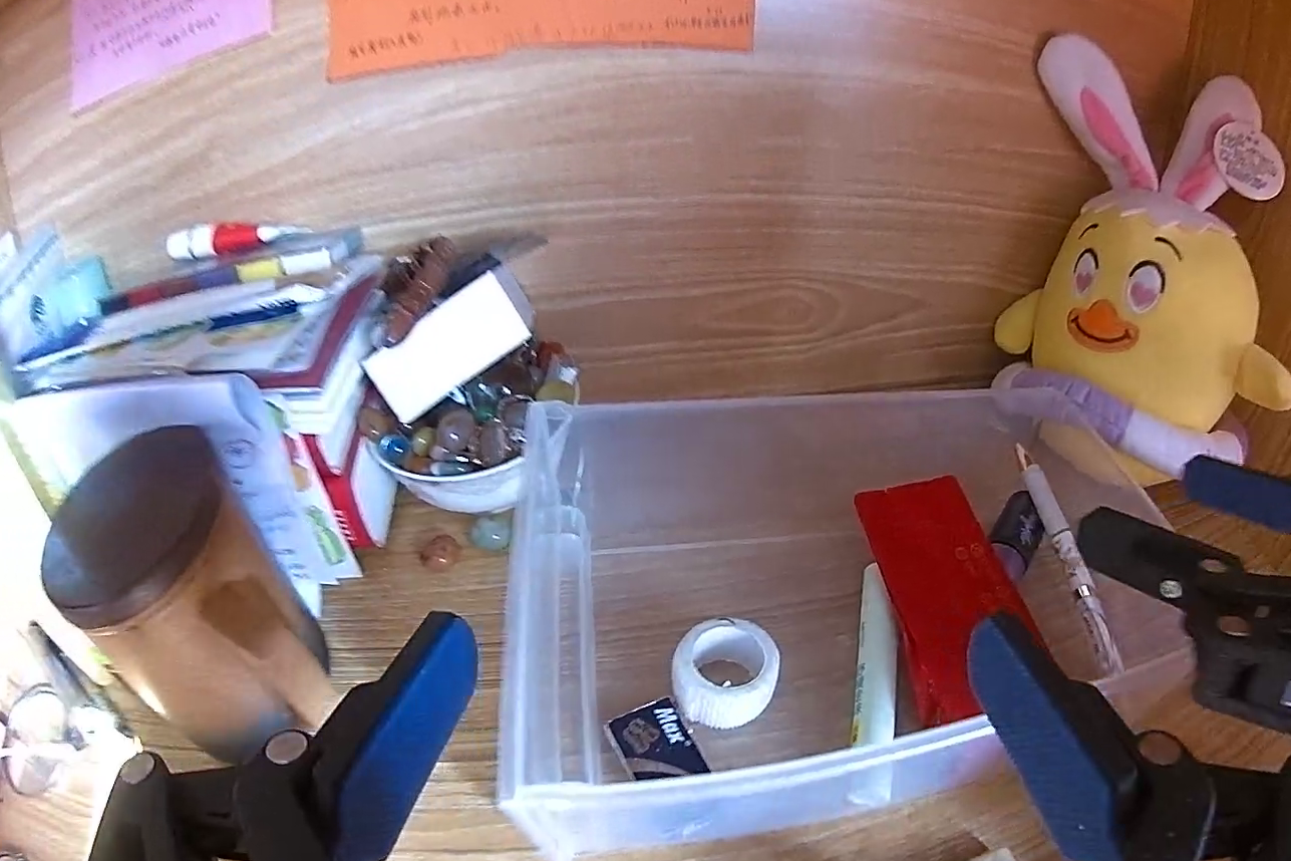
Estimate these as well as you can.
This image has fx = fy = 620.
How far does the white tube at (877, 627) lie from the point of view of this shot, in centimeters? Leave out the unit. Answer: 24.1
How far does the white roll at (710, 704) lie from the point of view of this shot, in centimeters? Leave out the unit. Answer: 20.6
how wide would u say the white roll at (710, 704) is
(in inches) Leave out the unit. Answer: 1.5
